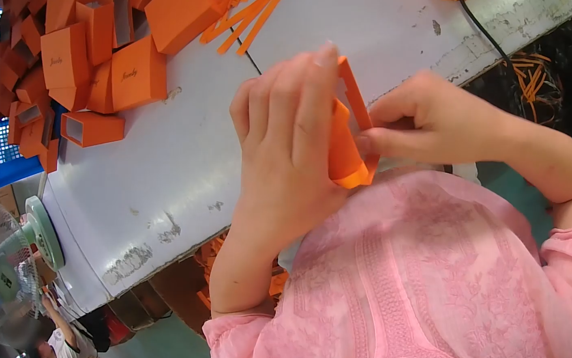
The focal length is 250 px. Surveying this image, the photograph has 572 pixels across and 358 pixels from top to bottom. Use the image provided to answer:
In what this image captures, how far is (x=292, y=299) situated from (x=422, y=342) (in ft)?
0.447

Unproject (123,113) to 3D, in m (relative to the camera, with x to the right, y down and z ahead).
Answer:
(-0.277, -0.101, 0.343)

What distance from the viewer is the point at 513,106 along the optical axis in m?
0.403

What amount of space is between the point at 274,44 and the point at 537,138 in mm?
291

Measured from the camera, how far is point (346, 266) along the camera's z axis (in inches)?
8.72

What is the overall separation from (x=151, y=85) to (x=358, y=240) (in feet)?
1.043

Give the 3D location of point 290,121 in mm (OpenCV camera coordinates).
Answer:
(2, -33, 141)

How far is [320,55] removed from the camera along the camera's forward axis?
0.373 feet

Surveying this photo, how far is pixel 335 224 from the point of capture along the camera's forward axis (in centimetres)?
30.6

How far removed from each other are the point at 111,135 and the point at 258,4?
0.324 m

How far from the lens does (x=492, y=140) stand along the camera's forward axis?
0.129 m

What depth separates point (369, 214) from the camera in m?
0.282

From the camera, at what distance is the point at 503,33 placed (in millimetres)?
183

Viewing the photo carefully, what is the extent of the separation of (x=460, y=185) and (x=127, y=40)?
52.8 cm

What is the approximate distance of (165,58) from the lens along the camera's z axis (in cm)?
29.9

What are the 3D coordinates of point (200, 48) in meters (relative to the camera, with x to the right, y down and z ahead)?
(-0.120, -0.168, 0.285)

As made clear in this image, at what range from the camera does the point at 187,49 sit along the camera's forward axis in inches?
11.38
